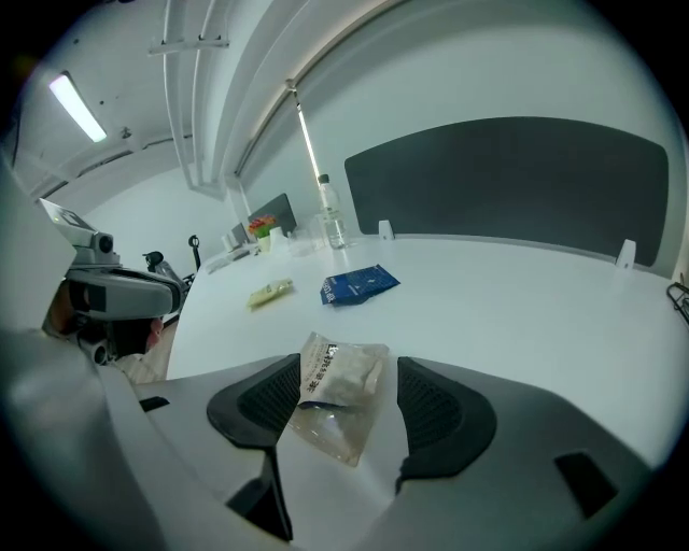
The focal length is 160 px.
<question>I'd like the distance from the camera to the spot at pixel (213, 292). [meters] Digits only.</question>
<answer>0.450</answer>
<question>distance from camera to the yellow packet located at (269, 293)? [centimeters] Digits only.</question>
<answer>30.7</answer>
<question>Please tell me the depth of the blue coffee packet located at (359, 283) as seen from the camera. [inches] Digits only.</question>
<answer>10.0</answer>
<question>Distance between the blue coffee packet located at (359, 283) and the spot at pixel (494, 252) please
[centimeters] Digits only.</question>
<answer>26.9</answer>
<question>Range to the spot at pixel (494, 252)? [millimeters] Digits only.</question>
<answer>245</answer>
